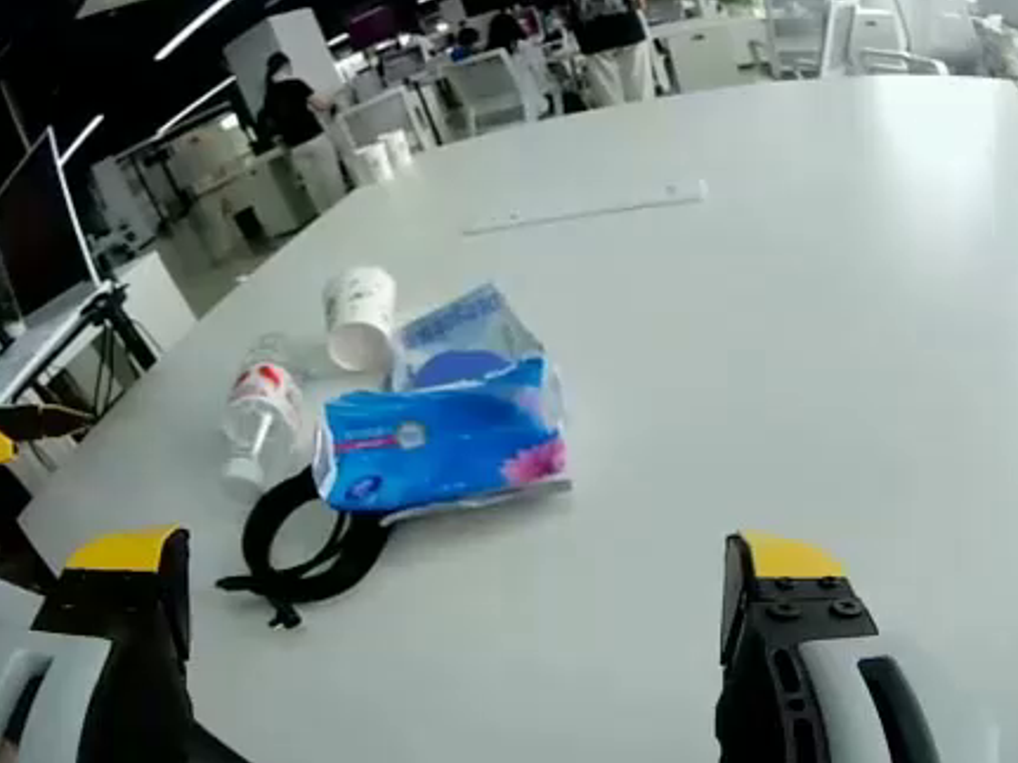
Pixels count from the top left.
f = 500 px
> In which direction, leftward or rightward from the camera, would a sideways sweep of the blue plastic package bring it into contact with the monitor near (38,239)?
Leftward.
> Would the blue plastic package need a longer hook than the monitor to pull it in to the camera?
No.
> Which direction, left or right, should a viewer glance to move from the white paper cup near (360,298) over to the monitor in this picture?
Left.
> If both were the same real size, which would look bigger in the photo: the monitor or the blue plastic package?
The blue plastic package.
